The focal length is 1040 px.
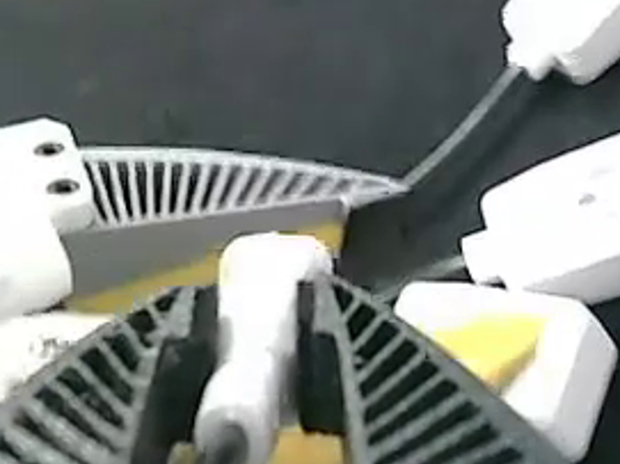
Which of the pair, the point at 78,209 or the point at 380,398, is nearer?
the point at 380,398

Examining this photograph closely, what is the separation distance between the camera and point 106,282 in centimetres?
18.1

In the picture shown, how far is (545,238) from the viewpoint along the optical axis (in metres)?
0.23

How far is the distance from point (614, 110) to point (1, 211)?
160 mm

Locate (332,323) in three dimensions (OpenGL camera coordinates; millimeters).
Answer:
(3, -10, -119)

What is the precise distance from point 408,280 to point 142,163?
9.6 centimetres

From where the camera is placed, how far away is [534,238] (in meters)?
0.23

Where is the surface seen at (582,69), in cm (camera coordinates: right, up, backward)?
(7.1, 4.2, -26.8)

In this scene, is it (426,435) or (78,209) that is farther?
(78,209)

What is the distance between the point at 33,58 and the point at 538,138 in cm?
23.0

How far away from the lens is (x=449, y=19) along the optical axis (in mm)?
306

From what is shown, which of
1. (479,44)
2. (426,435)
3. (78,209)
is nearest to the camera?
(426,435)

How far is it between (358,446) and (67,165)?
96 mm

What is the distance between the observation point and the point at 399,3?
12.63 inches

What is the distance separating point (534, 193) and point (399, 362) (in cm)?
13.4

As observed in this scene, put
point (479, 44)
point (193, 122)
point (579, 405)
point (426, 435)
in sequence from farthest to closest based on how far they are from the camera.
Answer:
point (193, 122) → point (479, 44) → point (579, 405) → point (426, 435)

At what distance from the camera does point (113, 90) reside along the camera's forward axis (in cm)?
37.6

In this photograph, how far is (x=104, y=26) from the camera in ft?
1.31

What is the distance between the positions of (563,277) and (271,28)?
0.512ft

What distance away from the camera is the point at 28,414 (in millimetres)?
102

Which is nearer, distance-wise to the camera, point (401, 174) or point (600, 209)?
point (600, 209)

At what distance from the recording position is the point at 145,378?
0.359ft

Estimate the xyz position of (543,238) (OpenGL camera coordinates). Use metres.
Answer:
(0.052, -0.001, -0.233)
